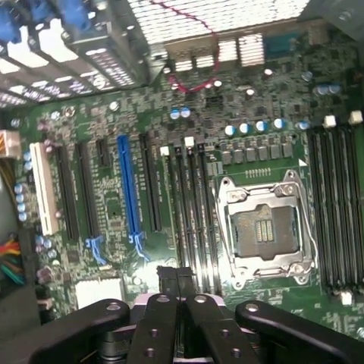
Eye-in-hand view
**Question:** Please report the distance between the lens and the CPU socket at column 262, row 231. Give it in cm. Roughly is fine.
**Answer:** 27cm

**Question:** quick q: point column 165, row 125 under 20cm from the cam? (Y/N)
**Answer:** N

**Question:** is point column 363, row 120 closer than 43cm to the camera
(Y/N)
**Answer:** Y

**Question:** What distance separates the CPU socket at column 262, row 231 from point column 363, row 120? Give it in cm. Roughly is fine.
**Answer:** 13cm

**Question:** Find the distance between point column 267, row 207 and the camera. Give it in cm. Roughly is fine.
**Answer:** 27cm

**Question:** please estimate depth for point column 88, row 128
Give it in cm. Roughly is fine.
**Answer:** 28cm

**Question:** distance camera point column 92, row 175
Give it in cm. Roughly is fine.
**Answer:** 28cm

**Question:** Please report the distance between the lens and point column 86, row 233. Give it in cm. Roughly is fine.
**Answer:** 28cm

